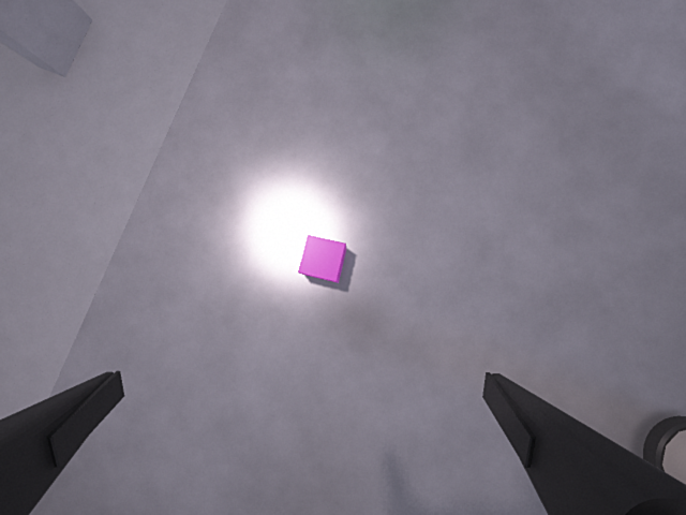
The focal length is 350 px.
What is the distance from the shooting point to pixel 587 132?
17.41 inches

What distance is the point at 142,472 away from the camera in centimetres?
42.5

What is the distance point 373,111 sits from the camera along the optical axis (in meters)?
0.456

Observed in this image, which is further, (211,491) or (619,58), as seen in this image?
(619,58)

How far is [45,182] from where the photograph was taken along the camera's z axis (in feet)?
4.364

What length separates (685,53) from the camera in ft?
1.466

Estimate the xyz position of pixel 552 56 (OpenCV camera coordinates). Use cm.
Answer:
(26.8, -25.7, 45.3)

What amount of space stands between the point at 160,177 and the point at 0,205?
1364 mm

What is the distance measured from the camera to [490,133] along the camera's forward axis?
44.7 centimetres

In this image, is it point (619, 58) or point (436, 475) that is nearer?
point (436, 475)

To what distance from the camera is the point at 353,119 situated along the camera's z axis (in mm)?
456

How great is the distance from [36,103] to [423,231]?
167.0cm

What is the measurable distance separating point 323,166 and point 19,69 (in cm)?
166.0

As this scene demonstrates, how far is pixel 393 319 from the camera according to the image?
0.430 meters

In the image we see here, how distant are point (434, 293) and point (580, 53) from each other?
1.180 ft

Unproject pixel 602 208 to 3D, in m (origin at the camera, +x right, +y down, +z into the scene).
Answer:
(0.317, -0.059, 0.433)
